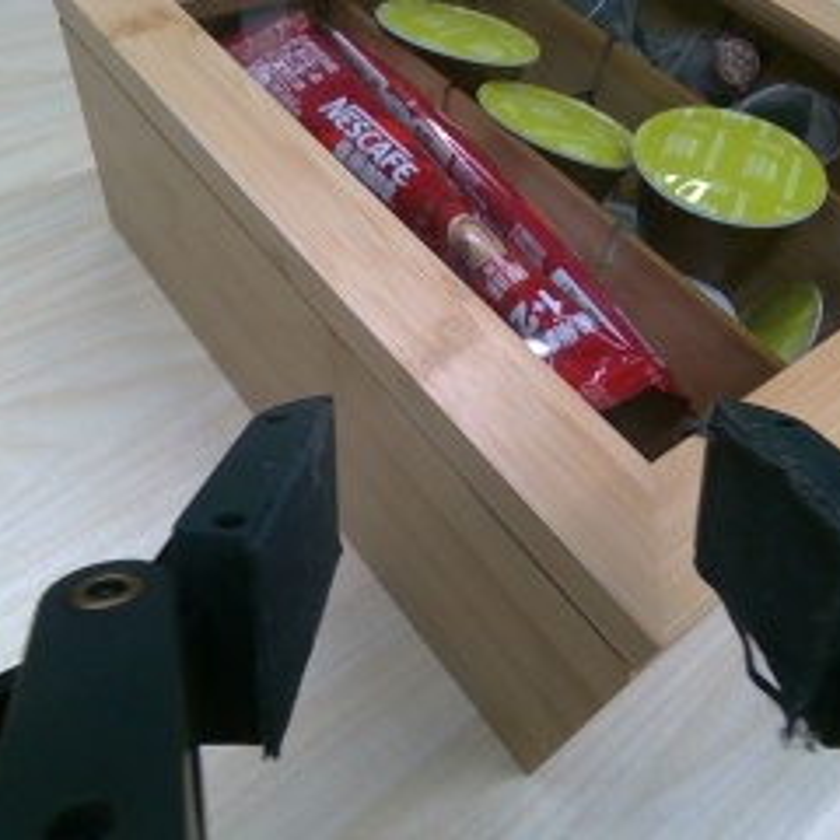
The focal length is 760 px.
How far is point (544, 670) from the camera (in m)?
0.147
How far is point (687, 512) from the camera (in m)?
0.127
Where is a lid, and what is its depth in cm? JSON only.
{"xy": [733, 169], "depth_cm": 20.2}
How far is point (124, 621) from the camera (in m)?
0.064
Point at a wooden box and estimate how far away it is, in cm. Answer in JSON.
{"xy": [516, 498], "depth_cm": 12.8}
